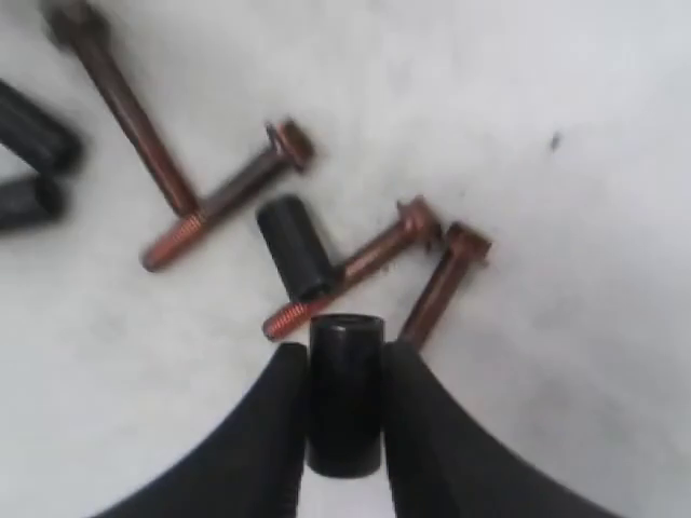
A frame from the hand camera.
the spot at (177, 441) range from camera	19.0 centimeters.
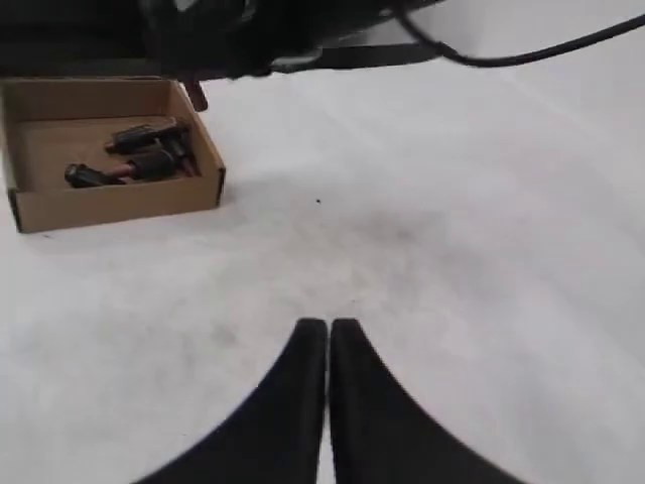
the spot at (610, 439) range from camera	33.8 centimeters.
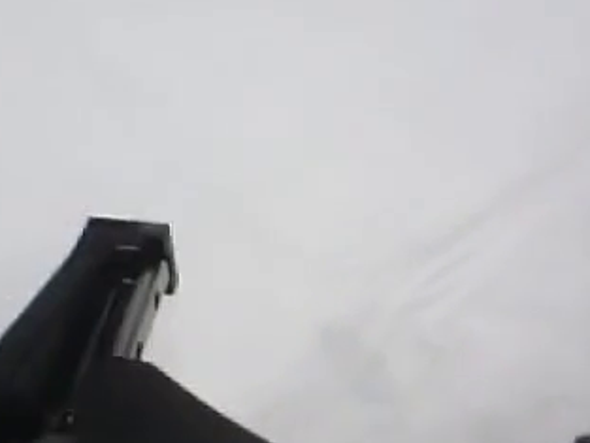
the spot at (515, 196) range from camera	42.4 centimeters.
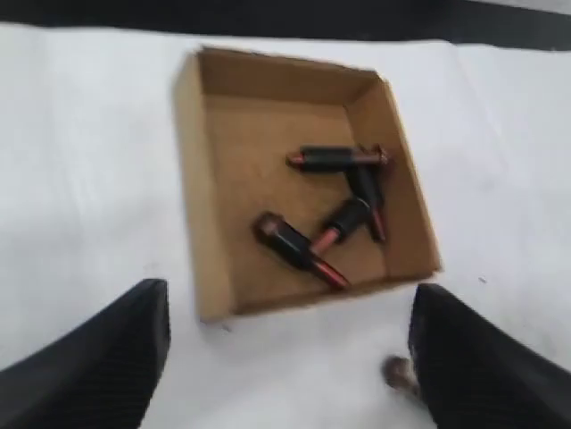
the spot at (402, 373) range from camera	27.7 centimeters.
